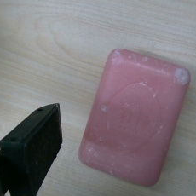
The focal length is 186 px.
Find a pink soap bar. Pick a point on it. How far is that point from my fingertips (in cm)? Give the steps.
Where the fingertips would meet: at (131, 112), depth ≈ 11.2 cm
Pink soap bar: at (134, 116), depth ≈ 11.0 cm
Forward = object depth - fingertip depth = 11.0 - 11.2 = -0.2 cm
Right of the fingertips ≈ 0.2 cm
Down from the fingertips ≈ 0.2 cm
Distance = √(forward² + right² + down²) = √((-0.2)² + 0.2² + 0.2²) = 0.3 cm
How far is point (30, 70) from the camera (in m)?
0.145
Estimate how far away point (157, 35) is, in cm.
13.7
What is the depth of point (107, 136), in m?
0.111
